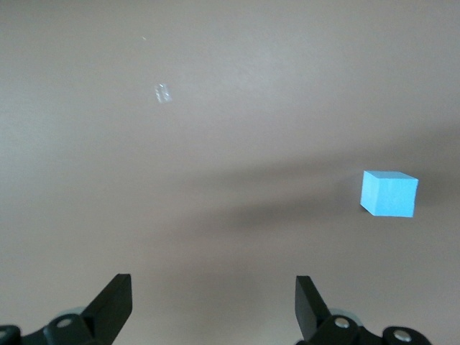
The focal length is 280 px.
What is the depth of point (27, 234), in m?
0.551
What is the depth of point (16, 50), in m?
0.468
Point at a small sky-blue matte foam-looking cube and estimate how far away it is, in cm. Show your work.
Location: (389, 192)
Edges: (362, 192), (415, 194)
Span in the image = √((415 − 362)² + (194 − 192)²) = 53 px
True span ≈ 7.8 cm
Distance from the camera = focal length × true span / span in the image = 280 × 7.8 / 53 = 41.2 cm
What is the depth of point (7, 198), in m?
0.536
